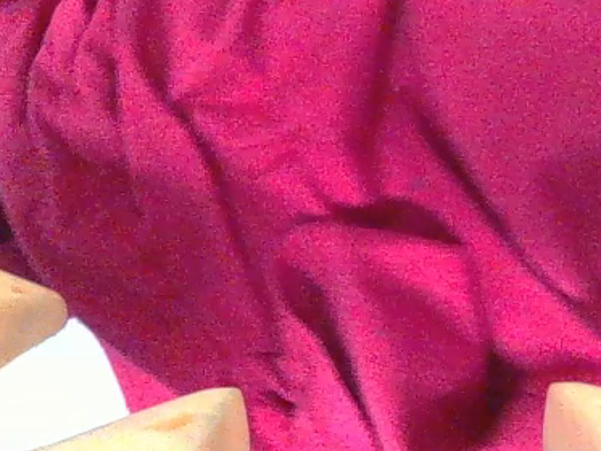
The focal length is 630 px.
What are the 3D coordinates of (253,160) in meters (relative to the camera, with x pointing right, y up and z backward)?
(-0.020, 0.029, -0.277)

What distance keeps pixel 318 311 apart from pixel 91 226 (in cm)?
11.8

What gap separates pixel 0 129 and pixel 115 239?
84 millimetres

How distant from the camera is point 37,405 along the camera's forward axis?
33.8 cm

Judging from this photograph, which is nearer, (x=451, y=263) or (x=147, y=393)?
(x=451, y=263)

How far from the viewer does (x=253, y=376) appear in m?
0.265

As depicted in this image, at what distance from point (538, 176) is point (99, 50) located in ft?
0.685

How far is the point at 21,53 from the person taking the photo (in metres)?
0.325

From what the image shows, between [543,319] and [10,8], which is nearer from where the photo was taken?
[543,319]

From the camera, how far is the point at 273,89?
0.270 m

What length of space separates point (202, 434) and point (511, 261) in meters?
0.150

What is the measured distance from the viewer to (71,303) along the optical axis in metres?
0.293

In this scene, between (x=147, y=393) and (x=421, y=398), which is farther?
(x=147, y=393)

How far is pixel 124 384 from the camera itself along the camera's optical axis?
289 millimetres

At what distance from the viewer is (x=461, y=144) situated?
0.713ft

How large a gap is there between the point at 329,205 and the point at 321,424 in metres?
0.085

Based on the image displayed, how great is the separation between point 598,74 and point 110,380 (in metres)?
0.259

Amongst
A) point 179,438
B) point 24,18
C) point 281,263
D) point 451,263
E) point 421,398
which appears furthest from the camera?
point 24,18

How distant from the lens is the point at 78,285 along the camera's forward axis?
29.3 cm

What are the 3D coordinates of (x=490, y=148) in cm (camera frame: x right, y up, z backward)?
(6.5, 2.6, -21.0)

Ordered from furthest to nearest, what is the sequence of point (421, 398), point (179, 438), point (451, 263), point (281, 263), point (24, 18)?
point (24, 18), point (281, 263), point (451, 263), point (421, 398), point (179, 438)

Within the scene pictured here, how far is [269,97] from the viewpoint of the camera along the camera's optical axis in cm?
27.0

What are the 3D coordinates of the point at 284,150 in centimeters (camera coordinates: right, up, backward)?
(-0.6, 3.2, -26.9)
